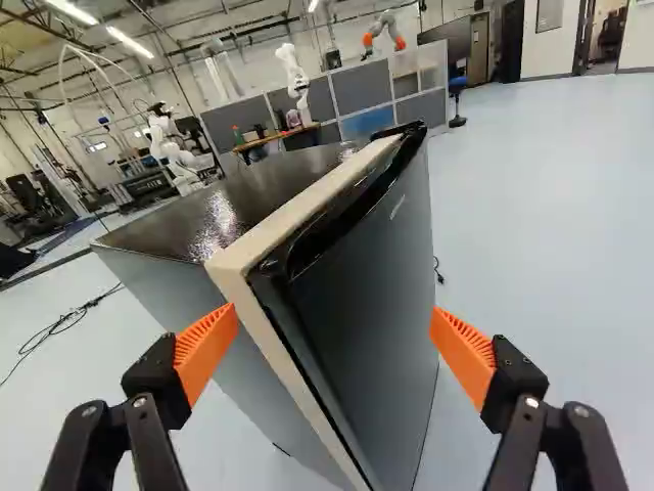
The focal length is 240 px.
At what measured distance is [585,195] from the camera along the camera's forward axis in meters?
1.59

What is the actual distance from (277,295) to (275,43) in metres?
8.96

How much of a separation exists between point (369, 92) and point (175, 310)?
12.860ft

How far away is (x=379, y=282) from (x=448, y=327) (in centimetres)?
16.2

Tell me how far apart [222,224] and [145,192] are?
6106 millimetres

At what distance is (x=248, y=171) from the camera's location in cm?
53.5

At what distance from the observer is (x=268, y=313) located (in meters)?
0.21

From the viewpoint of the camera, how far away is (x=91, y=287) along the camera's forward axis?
221.5cm

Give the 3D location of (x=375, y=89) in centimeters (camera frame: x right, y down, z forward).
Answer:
(52.8, -232.8, 339.8)

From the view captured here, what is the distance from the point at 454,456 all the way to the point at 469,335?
72.2 cm

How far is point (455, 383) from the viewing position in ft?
2.58

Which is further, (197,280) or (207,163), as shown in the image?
(207,163)

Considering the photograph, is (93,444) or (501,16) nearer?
(93,444)

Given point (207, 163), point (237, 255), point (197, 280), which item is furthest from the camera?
point (207, 163)

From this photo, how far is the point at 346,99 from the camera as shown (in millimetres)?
3352

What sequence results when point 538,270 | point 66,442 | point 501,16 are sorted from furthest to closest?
point 501,16
point 538,270
point 66,442

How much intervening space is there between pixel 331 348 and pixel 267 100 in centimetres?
333.6

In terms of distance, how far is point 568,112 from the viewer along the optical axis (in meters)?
3.28

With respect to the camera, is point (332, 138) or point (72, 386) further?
point (332, 138)

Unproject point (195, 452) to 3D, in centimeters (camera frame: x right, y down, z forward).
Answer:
(-47.3, 65.4, 79.7)

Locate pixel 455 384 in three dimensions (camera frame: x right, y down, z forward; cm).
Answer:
(37.9, 41.4, 78.6)

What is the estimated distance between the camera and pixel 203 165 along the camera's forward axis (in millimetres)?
2464

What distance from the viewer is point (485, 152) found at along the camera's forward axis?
2.72 metres
